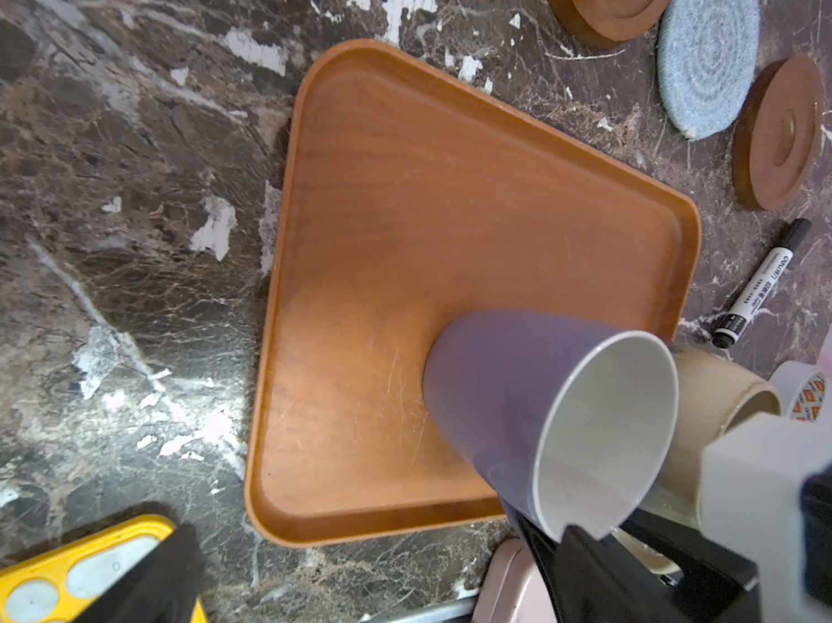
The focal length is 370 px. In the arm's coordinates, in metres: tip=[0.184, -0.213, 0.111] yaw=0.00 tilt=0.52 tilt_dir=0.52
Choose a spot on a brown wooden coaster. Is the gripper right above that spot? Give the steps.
Brown wooden coaster: at (780, 123)
Where the gripper would land: (286, 402)
Offset right in the image ≈ 0.403 m
Offset up in the image ≈ 0.156 m
Image right, in the arm's axes = (cos(yaw), sin(yaw)) = (cos(0.00), sin(0.00)) = (1.000, 0.000)
Image up, in the arm's axes = (-sin(yaw), cos(yaw)) = (0.000, 1.000)
Move = offset right · image right + offset up · image up = 0.403 · (1.000, 0.000) + 0.156 · (0.000, 1.000) = (0.403, 0.156) m
Goal = tip + move = (0.184, -0.213) + (0.403, 0.156) = (0.587, -0.057) m
Distance to move = √(0.403² + 0.156²) = 0.432 m
Lined up (within 0.02 m)? 0.432 ≥ 0.02, so no
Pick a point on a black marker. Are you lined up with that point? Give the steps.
Black marker: at (751, 299)
Where the gripper would land: (286, 402)
Offset right in the image ≈ 0.413 m
Offset up in the image ≈ 0.022 m
Image right, in the arm's axes = (cos(yaw), sin(yaw)) = (cos(0.00), sin(0.00)) = (1.000, 0.000)
Image up, in the arm's axes = (-sin(yaw), cos(yaw)) = (0.000, 1.000)
Move = offset right · image right + offset up · image up = 0.413 · (1.000, 0.000) + 0.022 · (0.000, 1.000) = (0.413, 0.022) m
Goal = tip + move = (0.184, -0.213) + (0.413, 0.022) = (0.597, -0.191) m
Distance to move = √(0.413² + 0.022²) = 0.414 m
Lined up (within 0.02 m)? 0.414 ≥ 0.02, so no
